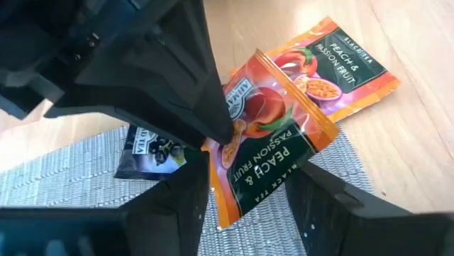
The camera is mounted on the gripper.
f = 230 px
Prompt: If the orange peach tea packet located at [272, 145] and the dark packet located at [152, 153] swapped places, which one would move rightward in the picture, the dark packet located at [152, 153] or the orange peach tea packet located at [272, 145]?
Response: the dark packet

Prompt: Compared with the dark packet located at [152, 153], which side edge of the frame is the orange peach tea packet located at [272, 145] farther from, left or right?
Response: left

Prompt: With fake shallow focus locked on the nearest part of the scene, which of the dark packet located at [152, 153] or the orange peach tea packet located at [272, 145] would look softer?
Response: the dark packet

